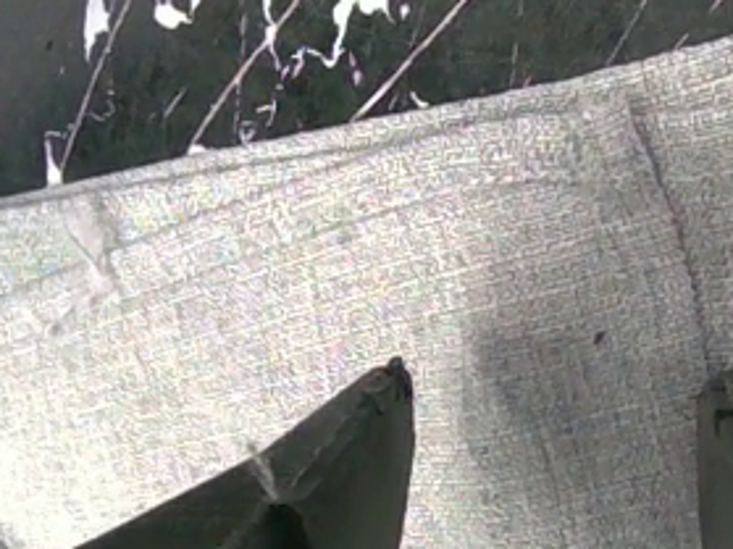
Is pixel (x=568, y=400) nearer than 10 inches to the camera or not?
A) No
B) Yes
B
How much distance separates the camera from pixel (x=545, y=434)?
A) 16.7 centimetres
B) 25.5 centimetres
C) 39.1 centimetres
A
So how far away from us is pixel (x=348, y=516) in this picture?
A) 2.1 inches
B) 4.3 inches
B
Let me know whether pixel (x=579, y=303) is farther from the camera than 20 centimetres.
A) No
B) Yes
A
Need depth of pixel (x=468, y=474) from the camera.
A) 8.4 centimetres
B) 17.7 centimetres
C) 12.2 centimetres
B
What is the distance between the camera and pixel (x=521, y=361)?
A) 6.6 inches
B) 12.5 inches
A
